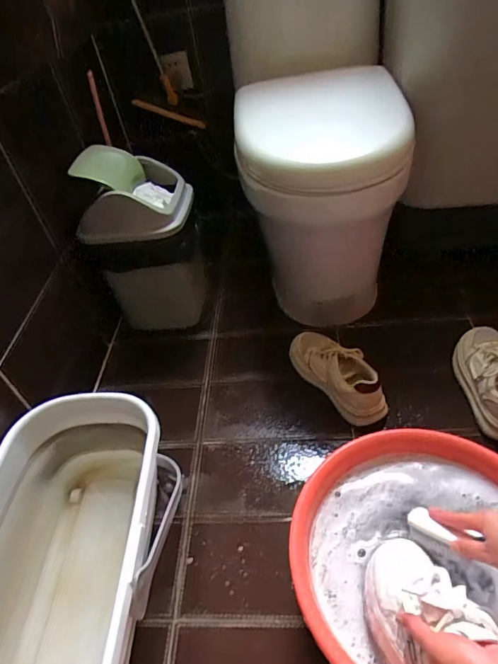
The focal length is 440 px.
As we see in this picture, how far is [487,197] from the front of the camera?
106.6 cm

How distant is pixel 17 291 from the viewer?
1024mm

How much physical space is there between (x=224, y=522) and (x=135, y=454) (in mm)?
206

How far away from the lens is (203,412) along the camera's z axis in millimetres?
937

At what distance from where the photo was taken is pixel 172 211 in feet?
3.12

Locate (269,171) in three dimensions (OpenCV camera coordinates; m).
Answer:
(0.036, -0.279, 0.769)

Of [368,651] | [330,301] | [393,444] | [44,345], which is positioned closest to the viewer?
[368,651]

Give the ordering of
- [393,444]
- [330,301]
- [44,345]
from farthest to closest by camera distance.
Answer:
1. [44,345]
2. [330,301]
3. [393,444]

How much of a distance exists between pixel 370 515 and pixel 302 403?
297 mm

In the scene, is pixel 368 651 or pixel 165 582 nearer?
pixel 368 651

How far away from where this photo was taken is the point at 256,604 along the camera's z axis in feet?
2.18

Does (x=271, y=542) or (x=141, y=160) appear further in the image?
(x=141, y=160)

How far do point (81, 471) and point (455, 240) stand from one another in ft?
3.26

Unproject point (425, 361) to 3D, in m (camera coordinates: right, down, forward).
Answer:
(0.404, 0.067, 1.011)

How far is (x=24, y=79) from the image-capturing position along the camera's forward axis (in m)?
0.95

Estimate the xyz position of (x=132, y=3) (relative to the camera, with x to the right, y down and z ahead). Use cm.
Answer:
(-32.6, -91.8, 123.6)

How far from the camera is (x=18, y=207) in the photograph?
88.1 centimetres

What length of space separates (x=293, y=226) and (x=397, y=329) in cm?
40.5

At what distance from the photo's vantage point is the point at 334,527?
0.65 meters

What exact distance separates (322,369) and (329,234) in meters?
0.27

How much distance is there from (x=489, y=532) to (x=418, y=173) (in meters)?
0.79

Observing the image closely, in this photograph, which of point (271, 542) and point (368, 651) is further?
point (271, 542)

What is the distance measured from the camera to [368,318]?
106.4cm
